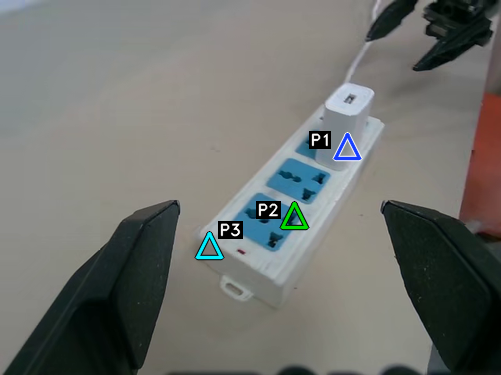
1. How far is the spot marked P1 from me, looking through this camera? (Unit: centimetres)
19.9 centimetres
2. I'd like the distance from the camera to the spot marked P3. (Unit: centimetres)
18.1 centimetres
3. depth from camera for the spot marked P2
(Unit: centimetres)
19.0 centimetres
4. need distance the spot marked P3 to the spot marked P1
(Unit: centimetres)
10.8 centimetres
